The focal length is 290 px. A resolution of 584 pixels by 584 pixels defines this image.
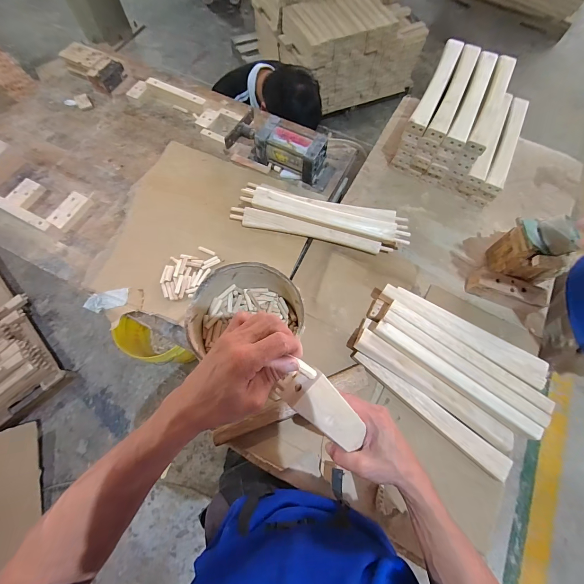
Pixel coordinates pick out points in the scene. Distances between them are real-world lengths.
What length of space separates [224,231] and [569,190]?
3.228 ft

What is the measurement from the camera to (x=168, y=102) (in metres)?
0.93

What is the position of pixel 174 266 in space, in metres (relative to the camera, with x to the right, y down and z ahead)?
(-0.296, -0.064, 0.725)

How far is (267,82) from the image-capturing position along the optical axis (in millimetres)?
958

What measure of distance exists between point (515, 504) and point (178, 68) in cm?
314.3

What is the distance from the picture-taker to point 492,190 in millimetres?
751

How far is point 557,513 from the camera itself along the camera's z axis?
3.889 ft

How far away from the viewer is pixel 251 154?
0.87 metres

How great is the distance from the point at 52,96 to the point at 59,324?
40.20 inches

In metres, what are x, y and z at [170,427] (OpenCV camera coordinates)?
(-0.112, 0.124, 0.263)

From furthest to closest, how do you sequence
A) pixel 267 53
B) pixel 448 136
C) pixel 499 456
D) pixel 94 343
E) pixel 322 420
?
1. pixel 267 53
2. pixel 94 343
3. pixel 448 136
4. pixel 499 456
5. pixel 322 420

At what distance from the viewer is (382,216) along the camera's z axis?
72.7 centimetres

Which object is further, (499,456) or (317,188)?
(317,188)

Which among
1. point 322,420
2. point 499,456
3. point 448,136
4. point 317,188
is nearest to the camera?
point 322,420

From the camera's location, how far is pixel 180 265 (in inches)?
28.59

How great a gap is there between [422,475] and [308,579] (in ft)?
0.58

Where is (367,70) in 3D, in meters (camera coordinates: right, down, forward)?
(0.434, -1.265, 1.642)

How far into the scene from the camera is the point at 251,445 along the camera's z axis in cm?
59.4

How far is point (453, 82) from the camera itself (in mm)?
760

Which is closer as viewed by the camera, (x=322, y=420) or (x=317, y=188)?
(x=322, y=420)

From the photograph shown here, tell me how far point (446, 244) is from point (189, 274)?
682 millimetres

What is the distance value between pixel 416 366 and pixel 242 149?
2.517 ft

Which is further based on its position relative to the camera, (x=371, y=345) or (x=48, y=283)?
(x=48, y=283)
